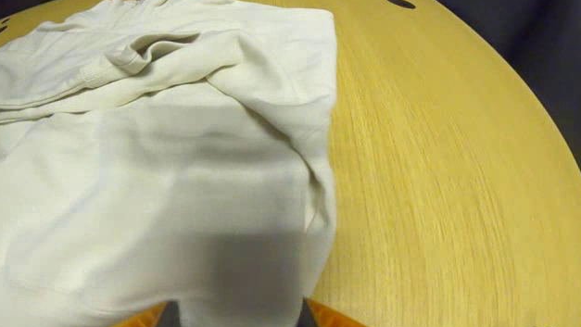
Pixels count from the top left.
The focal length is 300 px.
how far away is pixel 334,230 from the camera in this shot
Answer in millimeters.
approximately 165 mm
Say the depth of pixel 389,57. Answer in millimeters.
approximately 316 mm
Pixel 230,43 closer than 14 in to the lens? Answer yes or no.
yes
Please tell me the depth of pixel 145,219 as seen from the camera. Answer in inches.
approximately 6.1 in
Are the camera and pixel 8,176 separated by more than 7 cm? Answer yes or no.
yes
